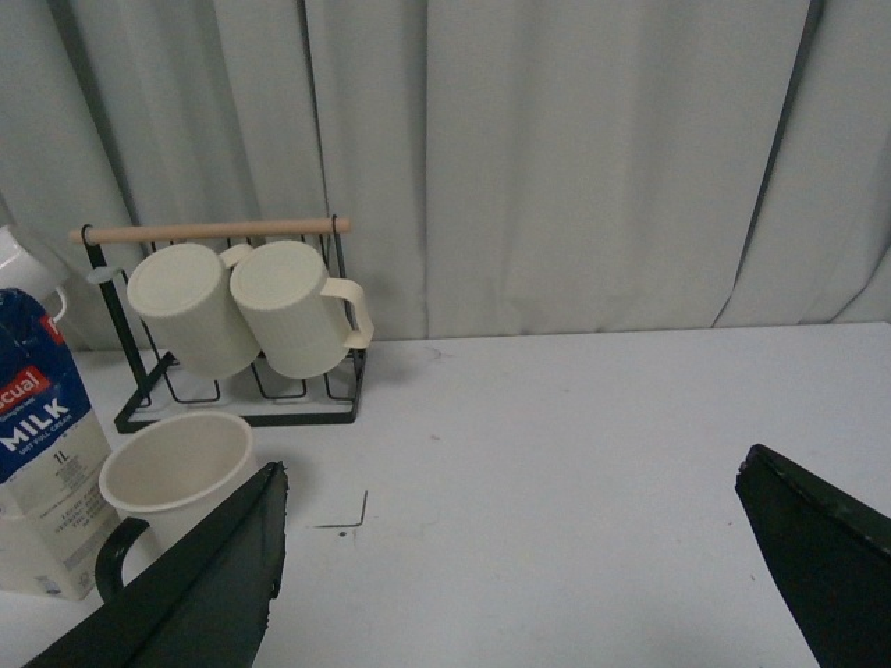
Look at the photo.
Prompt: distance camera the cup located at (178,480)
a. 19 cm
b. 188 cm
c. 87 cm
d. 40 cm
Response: d. 40 cm

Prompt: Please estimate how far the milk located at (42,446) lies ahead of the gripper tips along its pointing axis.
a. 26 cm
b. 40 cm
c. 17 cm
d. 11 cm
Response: c. 17 cm

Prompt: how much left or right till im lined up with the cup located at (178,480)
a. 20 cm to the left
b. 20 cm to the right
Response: a. 20 cm to the left

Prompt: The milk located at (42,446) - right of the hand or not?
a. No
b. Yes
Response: a. No

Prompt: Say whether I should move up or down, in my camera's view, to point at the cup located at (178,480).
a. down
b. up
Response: a. down

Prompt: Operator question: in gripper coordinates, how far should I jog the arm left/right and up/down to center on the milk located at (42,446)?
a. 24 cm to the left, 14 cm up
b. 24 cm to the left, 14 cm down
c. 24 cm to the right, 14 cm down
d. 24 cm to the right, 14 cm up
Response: b. 24 cm to the left, 14 cm down

